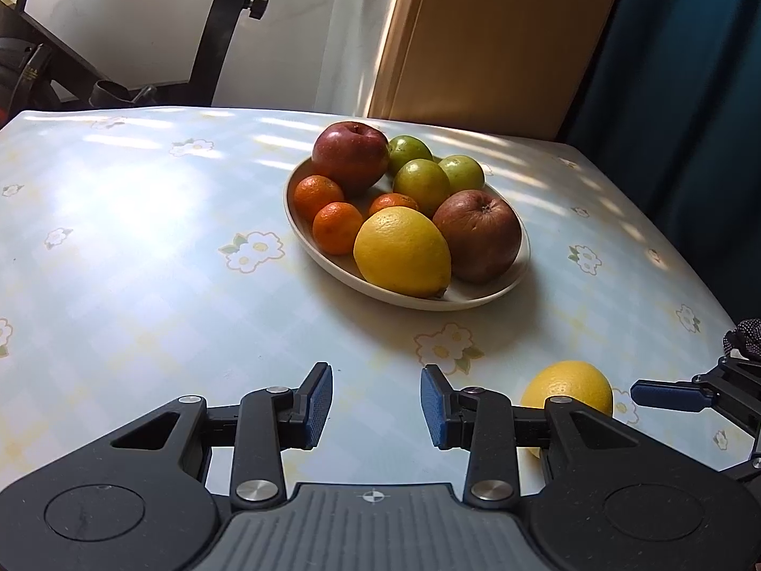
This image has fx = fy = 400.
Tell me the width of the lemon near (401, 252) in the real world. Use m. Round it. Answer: 0.06m
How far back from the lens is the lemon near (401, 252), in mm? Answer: 232mm
